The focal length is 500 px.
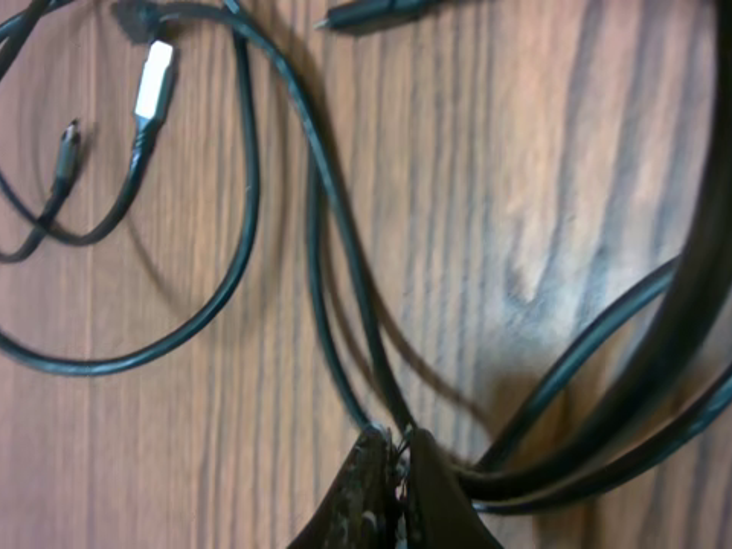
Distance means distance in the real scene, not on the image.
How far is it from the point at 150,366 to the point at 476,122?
0.173 meters

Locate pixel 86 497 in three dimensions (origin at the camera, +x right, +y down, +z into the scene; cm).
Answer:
(-13.8, 11.1, 25.6)

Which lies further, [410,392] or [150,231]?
[150,231]

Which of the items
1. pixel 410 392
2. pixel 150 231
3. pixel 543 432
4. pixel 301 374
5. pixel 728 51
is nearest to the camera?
pixel 728 51

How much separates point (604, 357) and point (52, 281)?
27.7 centimetres

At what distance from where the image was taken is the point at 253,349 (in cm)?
18.2

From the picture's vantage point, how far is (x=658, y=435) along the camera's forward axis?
10.2 cm

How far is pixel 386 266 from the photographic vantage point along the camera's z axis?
146 millimetres

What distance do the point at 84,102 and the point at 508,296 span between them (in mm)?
235

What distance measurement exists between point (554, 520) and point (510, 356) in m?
0.041

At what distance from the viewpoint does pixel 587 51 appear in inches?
4.37

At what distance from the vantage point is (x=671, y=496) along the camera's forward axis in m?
0.101

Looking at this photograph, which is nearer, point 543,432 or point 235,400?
point 543,432

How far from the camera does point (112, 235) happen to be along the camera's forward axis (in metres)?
0.239

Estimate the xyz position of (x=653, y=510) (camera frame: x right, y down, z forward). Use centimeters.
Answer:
(6.3, 5.2, 10.3)

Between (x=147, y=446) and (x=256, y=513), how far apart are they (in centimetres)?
7.1

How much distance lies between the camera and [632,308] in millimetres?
105

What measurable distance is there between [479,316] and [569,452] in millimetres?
39

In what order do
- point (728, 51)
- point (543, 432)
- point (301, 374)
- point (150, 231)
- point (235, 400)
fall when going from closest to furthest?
point (728, 51) → point (543, 432) → point (301, 374) → point (235, 400) → point (150, 231)

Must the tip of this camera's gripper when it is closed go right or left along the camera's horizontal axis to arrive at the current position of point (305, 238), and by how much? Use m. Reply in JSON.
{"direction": "left", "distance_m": 0.027}

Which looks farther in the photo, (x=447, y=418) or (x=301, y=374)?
(x=301, y=374)

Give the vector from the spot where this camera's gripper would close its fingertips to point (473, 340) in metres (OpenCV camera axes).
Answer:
(0.021, -0.017, 0.035)

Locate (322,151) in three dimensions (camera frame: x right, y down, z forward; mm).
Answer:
(-13, -39, 158)

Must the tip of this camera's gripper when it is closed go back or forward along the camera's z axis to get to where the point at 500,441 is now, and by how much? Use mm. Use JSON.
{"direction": "forward", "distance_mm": 30}

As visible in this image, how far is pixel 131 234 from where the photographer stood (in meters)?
0.229

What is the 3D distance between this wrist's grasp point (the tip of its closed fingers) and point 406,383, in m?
0.048

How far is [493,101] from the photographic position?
0.125 m
